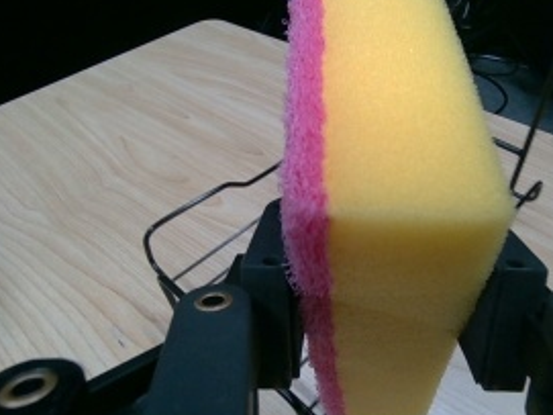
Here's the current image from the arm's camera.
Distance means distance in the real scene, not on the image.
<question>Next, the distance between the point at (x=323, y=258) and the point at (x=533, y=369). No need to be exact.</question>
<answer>0.05 m</answer>
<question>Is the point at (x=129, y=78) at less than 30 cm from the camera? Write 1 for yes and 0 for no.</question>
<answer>0</answer>
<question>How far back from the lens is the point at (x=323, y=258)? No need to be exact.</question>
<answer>0.05 m</answer>
